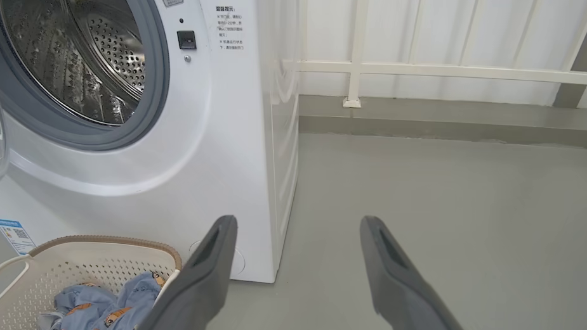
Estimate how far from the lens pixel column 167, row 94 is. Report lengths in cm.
42.5 centimeters.
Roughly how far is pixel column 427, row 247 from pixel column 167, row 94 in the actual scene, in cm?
60.3 centimeters.
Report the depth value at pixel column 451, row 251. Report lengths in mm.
679 millimeters.
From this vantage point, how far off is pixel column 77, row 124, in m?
0.507 meters.
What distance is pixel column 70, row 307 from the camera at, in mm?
514 millimeters.
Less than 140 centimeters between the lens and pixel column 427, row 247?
Yes.
